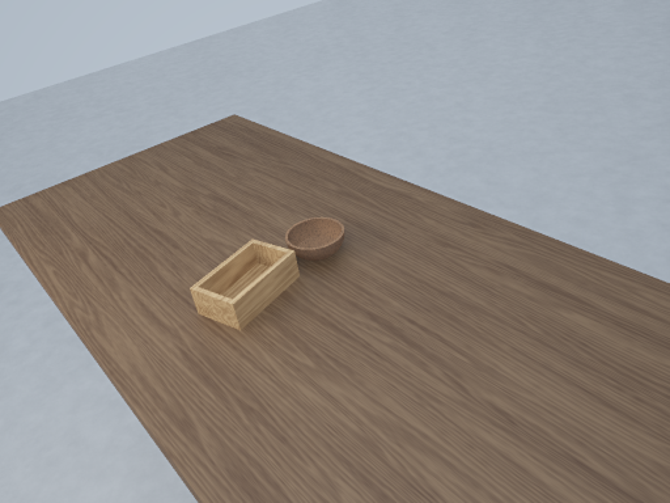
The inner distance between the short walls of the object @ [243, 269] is 10.5 cm.
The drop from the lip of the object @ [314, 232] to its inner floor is 2.3 cm.
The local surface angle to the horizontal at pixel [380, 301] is 0°.
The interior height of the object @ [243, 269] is 3.3 cm.
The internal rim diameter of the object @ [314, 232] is 7.5 cm.
